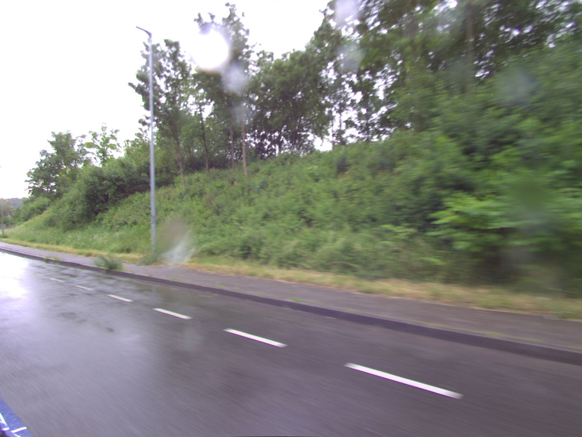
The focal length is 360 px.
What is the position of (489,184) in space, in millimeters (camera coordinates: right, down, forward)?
(3894, -650, 7300)

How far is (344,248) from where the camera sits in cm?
883

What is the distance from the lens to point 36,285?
362 inches

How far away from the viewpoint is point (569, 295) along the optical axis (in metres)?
5.99

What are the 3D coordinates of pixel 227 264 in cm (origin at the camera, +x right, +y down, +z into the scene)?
(-194, 136, 1100)

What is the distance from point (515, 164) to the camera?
7345mm

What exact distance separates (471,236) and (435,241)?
1.34 metres

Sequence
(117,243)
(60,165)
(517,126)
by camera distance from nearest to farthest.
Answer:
(517,126) < (117,243) < (60,165)

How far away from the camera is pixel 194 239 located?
43.1 ft

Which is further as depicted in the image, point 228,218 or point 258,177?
point 258,177

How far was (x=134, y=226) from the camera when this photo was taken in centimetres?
1957

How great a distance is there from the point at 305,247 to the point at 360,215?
1836 millimetres

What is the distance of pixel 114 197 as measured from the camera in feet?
82.3

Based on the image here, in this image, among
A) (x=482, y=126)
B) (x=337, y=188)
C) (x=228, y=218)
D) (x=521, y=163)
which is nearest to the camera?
(x=521, y=163)

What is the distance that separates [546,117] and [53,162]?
121 ft

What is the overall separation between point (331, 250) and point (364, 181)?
460cm

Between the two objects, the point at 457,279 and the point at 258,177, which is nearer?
the point at 457,279

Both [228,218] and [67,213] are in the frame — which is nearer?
[228,218]

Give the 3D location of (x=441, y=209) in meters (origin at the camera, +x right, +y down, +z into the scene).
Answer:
(3.41, -0.19, 8.38)

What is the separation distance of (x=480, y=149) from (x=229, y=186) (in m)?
12.0

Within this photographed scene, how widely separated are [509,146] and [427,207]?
2.05 metres

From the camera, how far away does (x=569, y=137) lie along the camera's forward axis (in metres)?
7.09

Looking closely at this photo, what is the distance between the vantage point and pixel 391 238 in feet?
29.3
